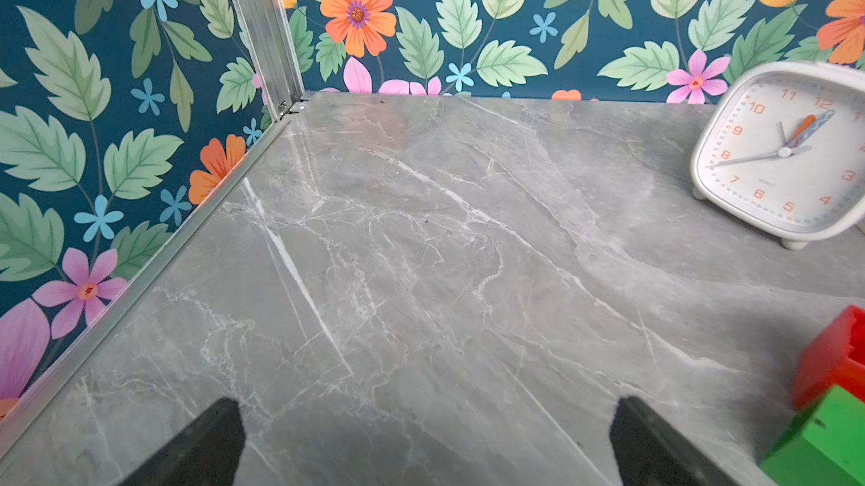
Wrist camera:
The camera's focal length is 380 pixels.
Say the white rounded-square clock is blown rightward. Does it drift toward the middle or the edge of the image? The edge
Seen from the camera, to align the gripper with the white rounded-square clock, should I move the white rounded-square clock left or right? Left
